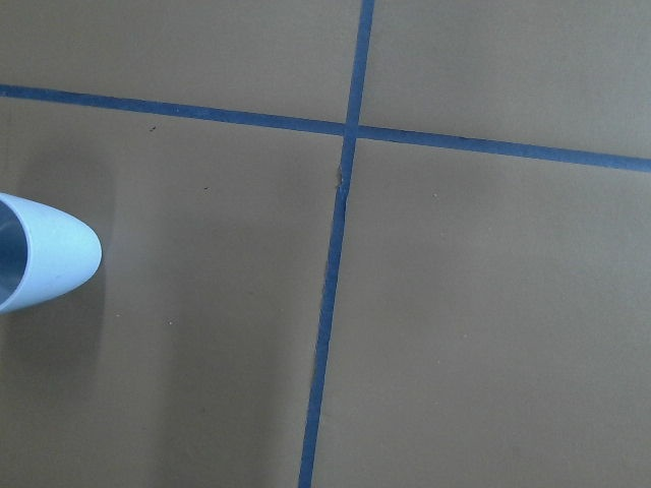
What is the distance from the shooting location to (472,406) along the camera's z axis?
367 mm

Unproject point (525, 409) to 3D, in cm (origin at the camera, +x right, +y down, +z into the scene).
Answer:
(15.4, 13.0, 36.5)

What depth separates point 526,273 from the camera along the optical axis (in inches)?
14.47

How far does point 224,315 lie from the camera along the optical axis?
14.76 inches

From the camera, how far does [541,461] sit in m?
0.364

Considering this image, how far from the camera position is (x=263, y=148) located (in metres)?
0.376

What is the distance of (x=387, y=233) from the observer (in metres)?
0.372

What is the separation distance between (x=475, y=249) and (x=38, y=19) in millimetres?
402

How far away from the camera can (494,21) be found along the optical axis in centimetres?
37.2

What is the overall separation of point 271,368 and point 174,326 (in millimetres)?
84

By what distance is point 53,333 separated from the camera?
37.9 centimetres

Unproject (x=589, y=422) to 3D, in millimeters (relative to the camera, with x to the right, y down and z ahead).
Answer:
(204, 140, 364)

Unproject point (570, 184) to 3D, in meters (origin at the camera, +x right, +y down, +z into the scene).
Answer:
(0.190, -0.045, 0.368)

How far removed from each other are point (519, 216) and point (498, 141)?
0.060 metres

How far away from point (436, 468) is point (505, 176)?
235mm

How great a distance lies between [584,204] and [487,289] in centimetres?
10.0

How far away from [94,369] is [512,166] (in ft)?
1.214

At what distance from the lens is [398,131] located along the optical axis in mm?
373
